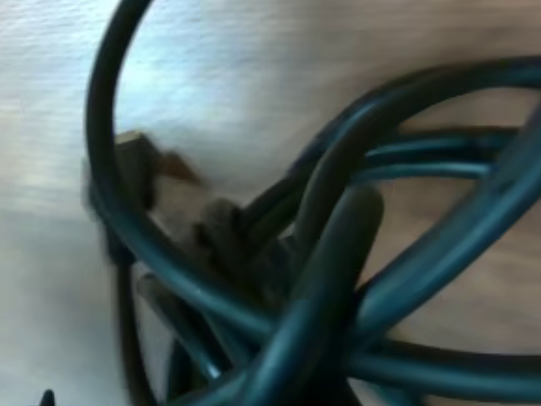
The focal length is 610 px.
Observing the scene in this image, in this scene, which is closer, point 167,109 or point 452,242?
point 452,242

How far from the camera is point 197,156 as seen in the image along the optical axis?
0.181 m

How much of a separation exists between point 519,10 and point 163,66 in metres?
0.094

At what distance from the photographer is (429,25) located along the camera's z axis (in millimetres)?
157

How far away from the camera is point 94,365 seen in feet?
0.648

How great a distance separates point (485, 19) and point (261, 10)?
0.185 feet

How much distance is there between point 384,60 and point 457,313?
0.063 meters

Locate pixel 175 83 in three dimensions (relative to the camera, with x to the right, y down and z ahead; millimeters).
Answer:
(-30, -37, 185)

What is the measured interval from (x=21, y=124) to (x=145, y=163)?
6.9 cm

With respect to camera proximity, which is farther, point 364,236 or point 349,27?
point 349,27

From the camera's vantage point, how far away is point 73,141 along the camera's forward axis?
0.201 m

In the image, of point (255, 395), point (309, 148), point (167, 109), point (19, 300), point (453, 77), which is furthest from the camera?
point (19, 300)

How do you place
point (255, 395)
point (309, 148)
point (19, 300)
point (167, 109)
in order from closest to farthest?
point (255, 395)
point (309, 148)
point (167, 109)
point (19, 300)

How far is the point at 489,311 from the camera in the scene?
152mm

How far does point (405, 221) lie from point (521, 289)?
0.093ft

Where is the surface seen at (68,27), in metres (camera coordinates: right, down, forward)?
(-0.070, -0.061, 0.202)

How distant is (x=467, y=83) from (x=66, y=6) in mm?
133

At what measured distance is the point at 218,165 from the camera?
7.04 inches

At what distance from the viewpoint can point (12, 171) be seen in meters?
0.213

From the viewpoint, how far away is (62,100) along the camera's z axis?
20.3 cm

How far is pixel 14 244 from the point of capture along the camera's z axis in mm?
213

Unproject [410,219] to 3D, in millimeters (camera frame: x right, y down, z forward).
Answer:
(33, 4, 158)

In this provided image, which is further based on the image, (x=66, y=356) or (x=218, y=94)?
(x=66, y=356)
